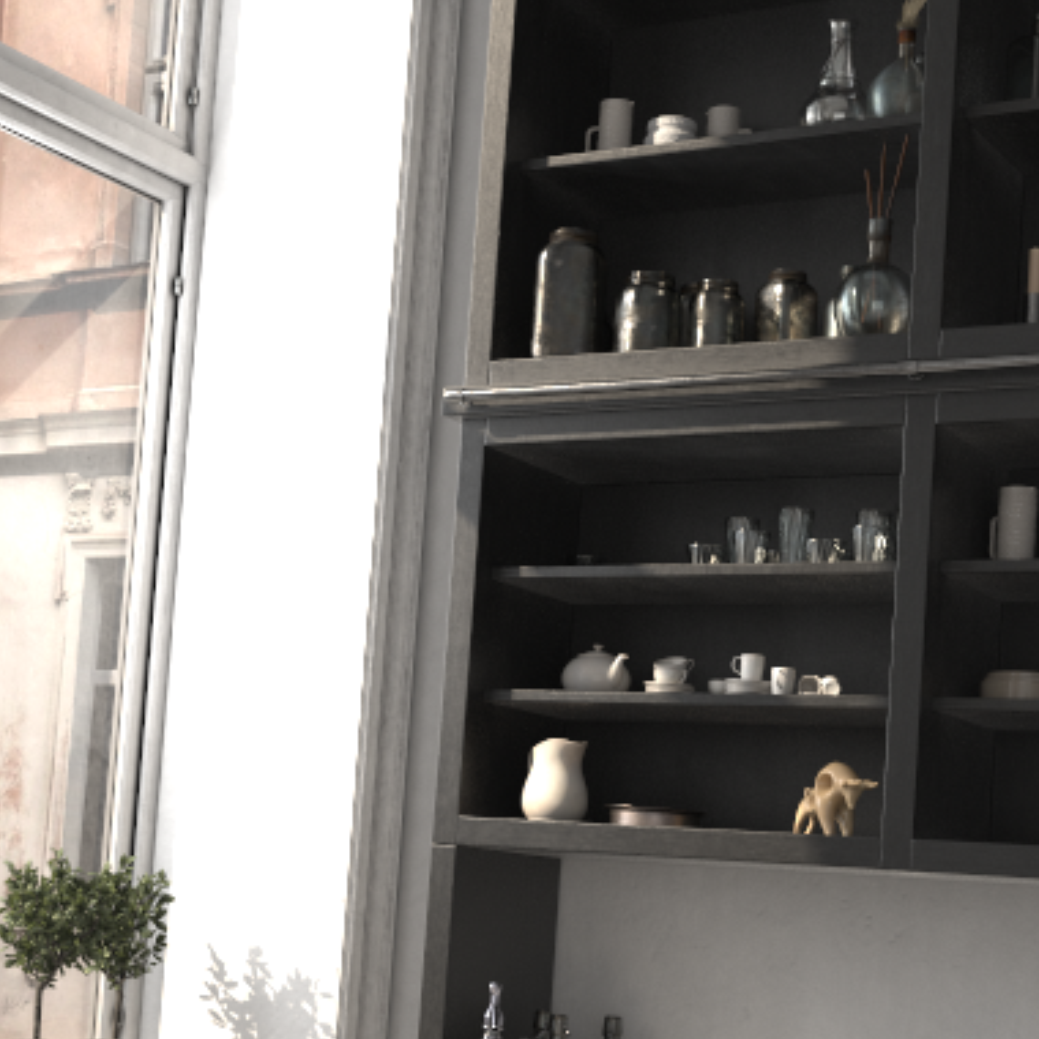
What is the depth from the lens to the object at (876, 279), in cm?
395.0
